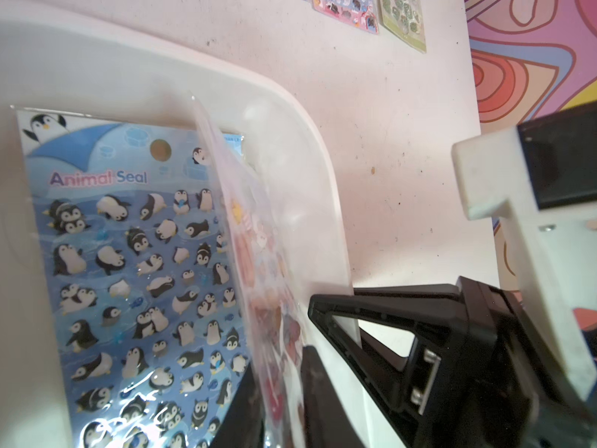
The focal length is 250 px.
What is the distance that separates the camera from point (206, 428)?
0.143 m

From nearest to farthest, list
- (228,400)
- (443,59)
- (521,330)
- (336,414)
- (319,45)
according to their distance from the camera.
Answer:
(336,414) < (521,330) < (228,400) < (319,45) < (443,59)

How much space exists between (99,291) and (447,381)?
0.163 m

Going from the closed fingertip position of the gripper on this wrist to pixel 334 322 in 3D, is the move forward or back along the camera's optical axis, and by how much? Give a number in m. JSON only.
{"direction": "forward", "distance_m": 0.060}

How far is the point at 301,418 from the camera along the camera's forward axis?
0.090m

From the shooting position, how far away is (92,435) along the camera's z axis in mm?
115

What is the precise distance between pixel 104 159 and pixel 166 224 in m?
0.041

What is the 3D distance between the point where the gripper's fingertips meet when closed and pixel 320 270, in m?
0.075

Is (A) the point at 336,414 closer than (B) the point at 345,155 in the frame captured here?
Yes

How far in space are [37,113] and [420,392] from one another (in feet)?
0.678

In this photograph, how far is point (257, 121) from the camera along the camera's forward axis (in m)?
0.149

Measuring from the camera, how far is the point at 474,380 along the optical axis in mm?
109

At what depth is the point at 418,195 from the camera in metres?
0.319

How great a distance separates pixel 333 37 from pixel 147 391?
11.85 inches

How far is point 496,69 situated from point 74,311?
2.229 feet

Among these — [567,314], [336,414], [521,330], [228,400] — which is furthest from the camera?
[228,400]

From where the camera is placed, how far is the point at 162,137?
124 mm

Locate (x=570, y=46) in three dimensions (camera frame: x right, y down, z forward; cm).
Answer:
(42.2, -25.9, 41.5)

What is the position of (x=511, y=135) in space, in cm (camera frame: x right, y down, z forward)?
(8.1, -3.2, 10.0)

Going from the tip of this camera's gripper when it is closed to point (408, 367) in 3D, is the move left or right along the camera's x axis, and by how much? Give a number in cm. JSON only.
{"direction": "right", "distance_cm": 6.0}

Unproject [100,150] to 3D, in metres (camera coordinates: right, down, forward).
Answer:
(-0.093, -0.032, 0.111)

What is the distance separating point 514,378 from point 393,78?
30.1cm

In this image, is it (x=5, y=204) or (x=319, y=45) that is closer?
(x=5, y=204)

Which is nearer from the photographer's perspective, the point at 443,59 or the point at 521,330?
the point at 521,330

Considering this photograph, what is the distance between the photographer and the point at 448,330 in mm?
111

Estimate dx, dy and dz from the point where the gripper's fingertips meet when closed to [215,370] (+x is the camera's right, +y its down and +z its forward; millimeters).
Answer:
(-44, 33, 52)

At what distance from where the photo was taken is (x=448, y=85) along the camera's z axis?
0.392 metres
